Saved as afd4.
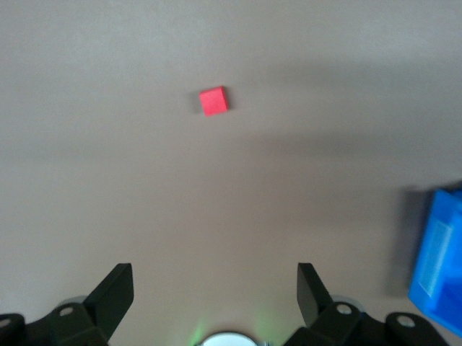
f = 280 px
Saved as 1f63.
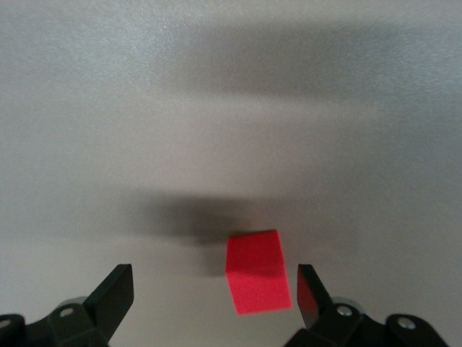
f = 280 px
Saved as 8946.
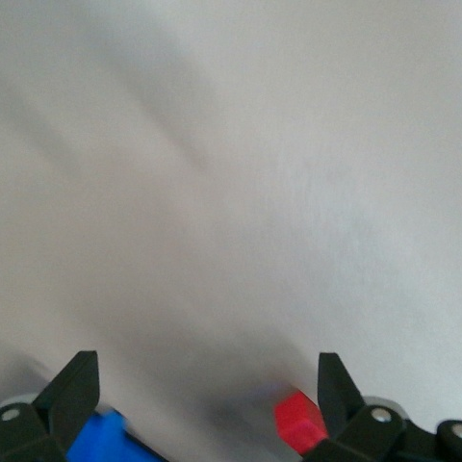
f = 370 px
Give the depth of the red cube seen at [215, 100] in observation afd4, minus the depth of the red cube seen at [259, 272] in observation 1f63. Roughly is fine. 0.26 metres
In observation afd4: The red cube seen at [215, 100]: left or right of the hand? Left
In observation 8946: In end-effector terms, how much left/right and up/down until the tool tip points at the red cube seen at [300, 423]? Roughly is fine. 0.07 metres to the right / 0.13 metres down
